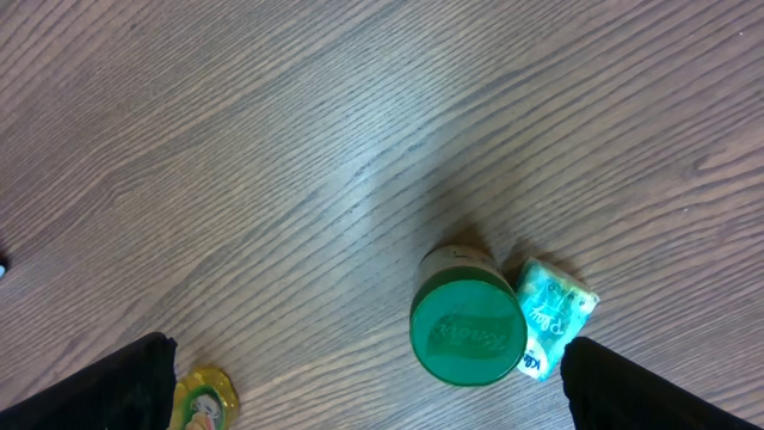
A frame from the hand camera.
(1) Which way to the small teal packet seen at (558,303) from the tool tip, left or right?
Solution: right
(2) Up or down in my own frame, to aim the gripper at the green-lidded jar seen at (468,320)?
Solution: down
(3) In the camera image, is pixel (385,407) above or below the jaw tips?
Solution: below
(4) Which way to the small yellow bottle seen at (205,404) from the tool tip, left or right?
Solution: left
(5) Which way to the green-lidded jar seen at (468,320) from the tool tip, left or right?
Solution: right
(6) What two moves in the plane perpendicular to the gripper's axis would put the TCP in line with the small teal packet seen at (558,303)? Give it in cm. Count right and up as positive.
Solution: [12.2, -9.4]
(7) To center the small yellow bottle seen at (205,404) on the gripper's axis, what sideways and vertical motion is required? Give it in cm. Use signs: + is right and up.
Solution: [-14.1, -19.8]
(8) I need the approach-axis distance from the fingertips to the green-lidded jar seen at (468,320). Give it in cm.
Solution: 9.9
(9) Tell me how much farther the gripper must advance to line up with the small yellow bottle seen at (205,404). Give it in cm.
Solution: 14.6
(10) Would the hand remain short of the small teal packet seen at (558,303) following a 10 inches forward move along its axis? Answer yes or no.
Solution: no
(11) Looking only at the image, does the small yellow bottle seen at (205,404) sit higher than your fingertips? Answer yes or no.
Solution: no
